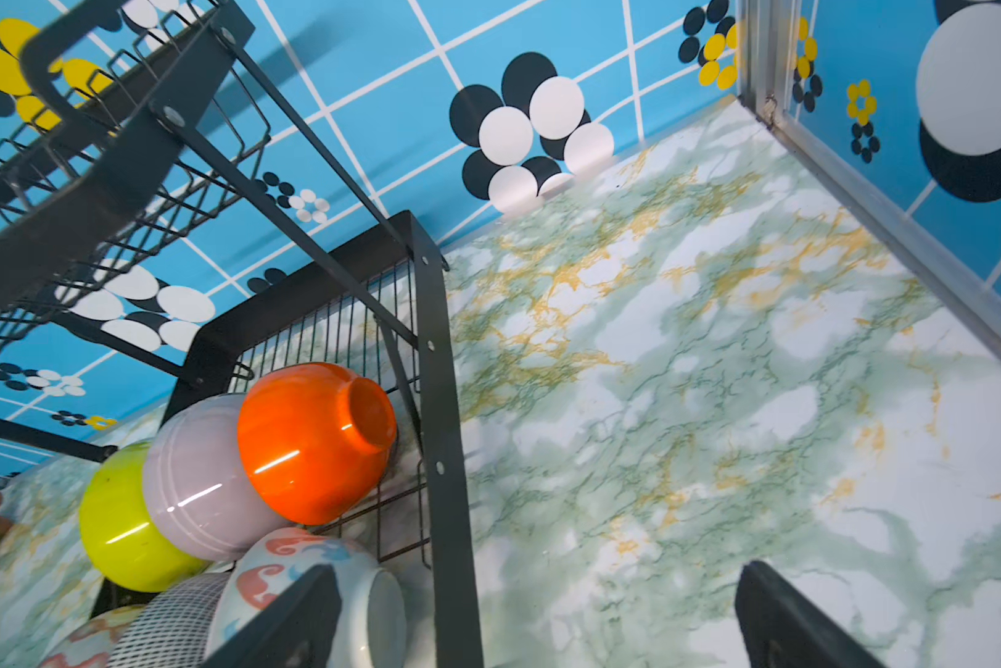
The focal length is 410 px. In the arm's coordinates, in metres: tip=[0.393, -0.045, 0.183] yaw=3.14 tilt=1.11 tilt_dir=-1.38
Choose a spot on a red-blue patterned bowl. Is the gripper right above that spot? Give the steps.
Red-blue patterned bowl: at (359, 604)
Spot straight below the gripper: (637, 630)
Offset right in the image ≈ -0.126 m
Offset up in the image ≈ 0.008 m
Image right, in the arm's axes = (cos(yaw), sin(yaw)) = (cos(3.14), sin(3.14)) = (-1.000, 0.002)
Image up, in the arm's axes = (-sin(yaw), cos(yaw)) = (-0.002, -1.000)
Move = offset right × image right + offset up × image up = -0.126 × (-1.000, 0.002) + 0.008 × (-0.002, -1.000) = (0.126, -0.008) m
Goal = tip + move = (0.393, -0.045) + (0.126, -0.008) = (0.519, -0.053) m
Length of the move = √(0.126² + (-0.008)²) = 0.126 m
Lined up (within 0.02 m)? 0.126 ≥ 0.02, so no
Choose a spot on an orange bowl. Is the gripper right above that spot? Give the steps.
Orange bowl: at (314, 441)
Spot straight below the gripper: (637, 630)
Offset right in the image ≈ -0.171 m
Offset up in the image ≈ 0.091 m
Image right, in the arm's axes = (cos(yaw), sin(yaw)) = (cos(3.14), sin(3.14)) = (-1.000, 0.002)
Image up, in the arm's axes = (-sin(yaw), cos(yaw)) = (-0.002, -1.000)
Move = offset right × image right + offset up × image up = -0.171 × (-1.000, 0.002) + 0.091 × (-0.002, -1.000) = (0.171, -0.091) m
Goal = tip + move = (0.393, -0.045) + (0.171, -0.091) = (0.564, -0.136) m
Length of the move = √(0.171² + (-0.091)²) = 0.194 m
Lined up (within 0.02 m)? 0.194 ≥ 0.02, so no
